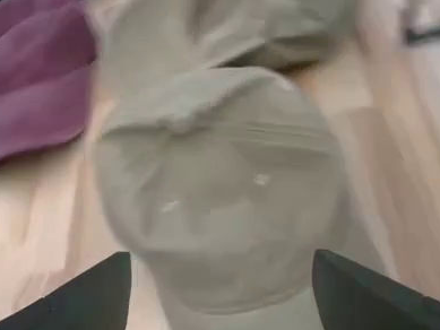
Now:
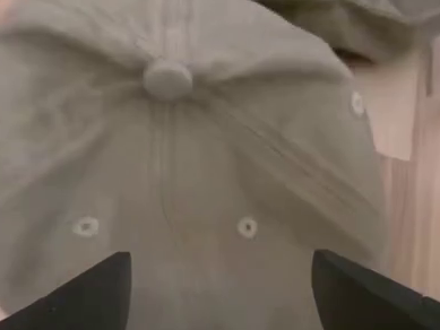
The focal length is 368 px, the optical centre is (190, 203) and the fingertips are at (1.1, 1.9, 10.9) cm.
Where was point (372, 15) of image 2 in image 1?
[291, 38]
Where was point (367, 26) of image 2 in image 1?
[298, 43]
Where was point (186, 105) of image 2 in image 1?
[199, 131]
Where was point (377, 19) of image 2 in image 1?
[297, 38]
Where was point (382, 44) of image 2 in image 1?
[316, 47]
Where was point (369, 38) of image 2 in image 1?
[303, 49]
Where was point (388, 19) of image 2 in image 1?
[301, 36]
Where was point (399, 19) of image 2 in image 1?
[307, 33]
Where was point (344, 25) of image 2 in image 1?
[281, 50]
